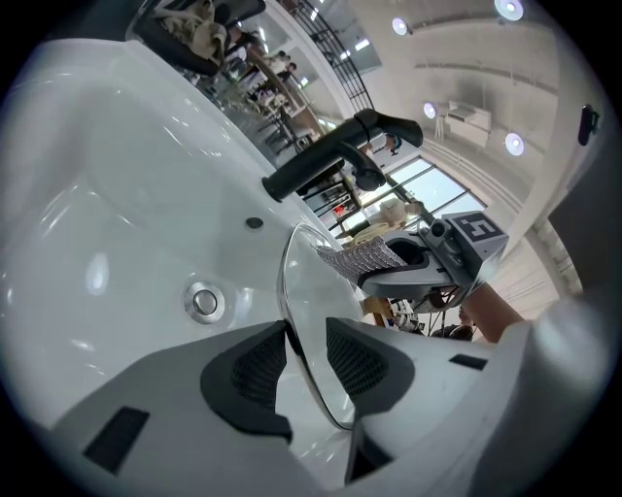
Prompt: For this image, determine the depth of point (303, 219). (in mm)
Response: 278 mm

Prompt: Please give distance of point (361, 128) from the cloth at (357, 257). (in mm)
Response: 154 mm

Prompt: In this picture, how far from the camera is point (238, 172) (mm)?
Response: 160 mm

